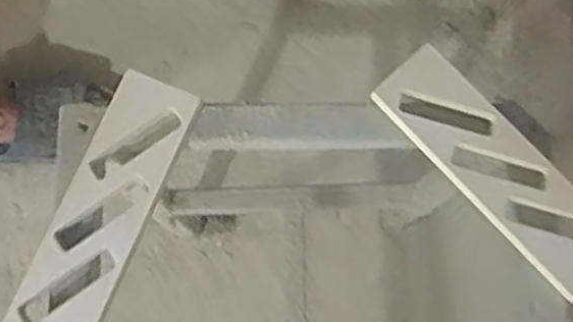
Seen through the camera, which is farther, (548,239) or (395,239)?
(395,239)

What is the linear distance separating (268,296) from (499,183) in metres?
0.505

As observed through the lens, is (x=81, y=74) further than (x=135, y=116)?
Yes

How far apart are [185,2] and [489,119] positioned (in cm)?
60.7

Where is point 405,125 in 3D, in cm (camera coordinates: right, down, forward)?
(5.9, -1.7, 36.1)

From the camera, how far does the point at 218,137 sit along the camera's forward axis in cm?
36.5

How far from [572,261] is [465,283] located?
0.483 m

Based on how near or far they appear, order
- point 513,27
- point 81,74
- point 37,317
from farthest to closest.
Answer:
point 81,74 → point 513,27 → point 37,317

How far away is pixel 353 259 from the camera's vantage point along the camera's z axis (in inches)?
32.34

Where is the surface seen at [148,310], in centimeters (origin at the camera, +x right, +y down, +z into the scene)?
(-15.1, 16.3, 81.8)

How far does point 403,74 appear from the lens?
0.362 m

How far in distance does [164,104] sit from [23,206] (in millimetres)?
564

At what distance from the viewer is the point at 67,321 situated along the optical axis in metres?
0.345

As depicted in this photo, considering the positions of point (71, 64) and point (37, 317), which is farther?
point (71, 64)

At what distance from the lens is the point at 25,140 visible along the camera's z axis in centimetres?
81.5

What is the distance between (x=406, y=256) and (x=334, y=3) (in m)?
0.319

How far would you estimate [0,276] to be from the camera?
85.0cm

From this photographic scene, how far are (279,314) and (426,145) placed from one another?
0.503m

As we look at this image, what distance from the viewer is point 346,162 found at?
0.820 meters

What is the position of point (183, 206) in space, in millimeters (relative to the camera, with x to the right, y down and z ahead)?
(-86, 37, 614)

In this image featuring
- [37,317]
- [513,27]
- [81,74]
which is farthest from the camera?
[81,74]

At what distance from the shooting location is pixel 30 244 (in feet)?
2.804

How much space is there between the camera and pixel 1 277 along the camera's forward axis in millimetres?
850
